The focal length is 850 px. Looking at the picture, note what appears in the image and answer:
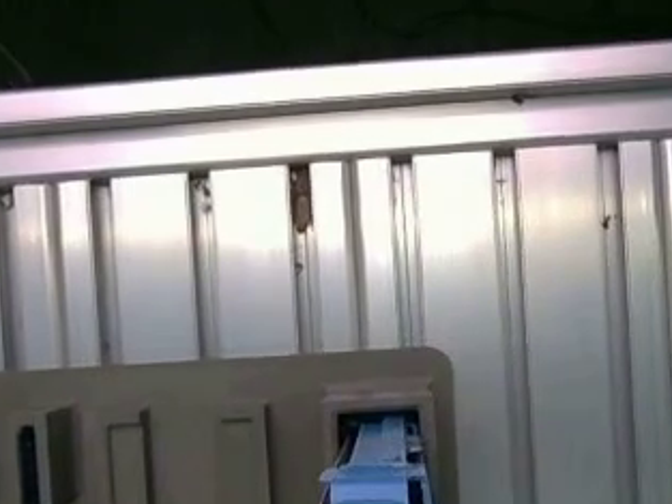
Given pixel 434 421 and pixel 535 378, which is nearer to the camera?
pixel 434 421

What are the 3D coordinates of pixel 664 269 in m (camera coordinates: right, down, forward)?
(0.128, 0.007, 0.328)

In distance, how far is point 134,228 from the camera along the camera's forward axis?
0.34m

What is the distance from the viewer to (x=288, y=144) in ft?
1.11

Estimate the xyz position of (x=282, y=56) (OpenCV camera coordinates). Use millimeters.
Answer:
(-73, -265, 1195)

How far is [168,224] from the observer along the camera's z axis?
34.1cm

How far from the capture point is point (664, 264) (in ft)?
1.08

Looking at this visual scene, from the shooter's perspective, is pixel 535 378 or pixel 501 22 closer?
pixel 535 378

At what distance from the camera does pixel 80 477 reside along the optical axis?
32.4 centimetres

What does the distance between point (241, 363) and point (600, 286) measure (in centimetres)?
14.2

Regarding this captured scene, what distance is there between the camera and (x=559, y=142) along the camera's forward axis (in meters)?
0.33

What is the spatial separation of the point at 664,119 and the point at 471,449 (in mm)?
148

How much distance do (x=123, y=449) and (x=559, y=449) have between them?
16.7 cm

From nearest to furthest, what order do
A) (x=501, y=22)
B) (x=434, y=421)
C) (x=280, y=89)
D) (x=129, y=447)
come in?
1. (x=434, y=421)
2. (x=129, y=447)
3. (x=280, y=89)
4. (x=501, y=22)

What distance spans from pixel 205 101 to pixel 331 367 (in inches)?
4.54

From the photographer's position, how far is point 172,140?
1.126 feet

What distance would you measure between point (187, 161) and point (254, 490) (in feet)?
0.43

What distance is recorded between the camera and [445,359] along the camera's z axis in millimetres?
322

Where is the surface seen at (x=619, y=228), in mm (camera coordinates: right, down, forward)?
(111, -9, 333)

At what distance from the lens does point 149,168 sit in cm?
34.4

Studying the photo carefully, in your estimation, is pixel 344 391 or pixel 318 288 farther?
pixel 318 288

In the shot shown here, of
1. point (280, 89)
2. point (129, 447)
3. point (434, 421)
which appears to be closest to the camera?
point (434, 421)

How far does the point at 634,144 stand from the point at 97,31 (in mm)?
1030
